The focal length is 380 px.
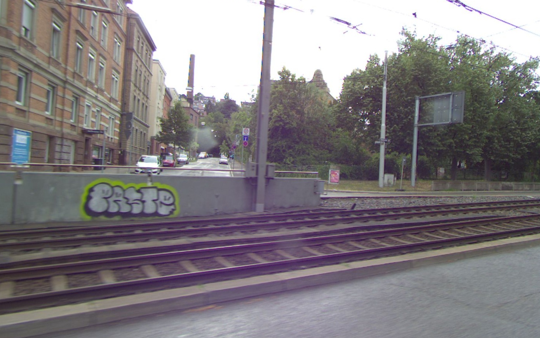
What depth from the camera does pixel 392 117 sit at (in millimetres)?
33668

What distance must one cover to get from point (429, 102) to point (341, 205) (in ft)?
73.5

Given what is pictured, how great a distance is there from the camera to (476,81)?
3236cm

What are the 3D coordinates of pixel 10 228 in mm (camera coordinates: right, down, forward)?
(-5944, 1311, 8627)

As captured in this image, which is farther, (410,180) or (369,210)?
(410,180)

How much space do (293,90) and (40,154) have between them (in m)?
21.8

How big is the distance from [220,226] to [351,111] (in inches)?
1016

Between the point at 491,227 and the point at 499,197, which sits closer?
the point at 491,227

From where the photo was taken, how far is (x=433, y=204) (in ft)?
52.4

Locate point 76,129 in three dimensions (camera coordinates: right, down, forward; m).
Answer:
(-13.93, -2.74, 27.18)

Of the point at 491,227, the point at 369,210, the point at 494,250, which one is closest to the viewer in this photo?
the point at 494,250

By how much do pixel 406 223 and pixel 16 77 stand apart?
20849 mm

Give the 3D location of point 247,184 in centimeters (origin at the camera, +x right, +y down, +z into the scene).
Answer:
(-77, 50, 1309)

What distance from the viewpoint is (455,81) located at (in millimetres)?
36106

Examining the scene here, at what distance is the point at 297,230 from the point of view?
354 inches

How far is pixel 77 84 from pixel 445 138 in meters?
30.5

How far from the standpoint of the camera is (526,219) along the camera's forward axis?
12675 mm

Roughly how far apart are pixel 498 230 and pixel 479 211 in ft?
12.4

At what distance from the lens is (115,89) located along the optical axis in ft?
120

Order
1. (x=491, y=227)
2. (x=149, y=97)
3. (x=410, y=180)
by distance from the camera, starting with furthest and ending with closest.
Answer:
(x=149, y=97), (x=410, y=180), (x=491, y=227)

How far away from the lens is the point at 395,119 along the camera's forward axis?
33.9 m

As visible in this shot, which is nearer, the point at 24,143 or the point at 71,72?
the point at 24,143

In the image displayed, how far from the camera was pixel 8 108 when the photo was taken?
733 inches
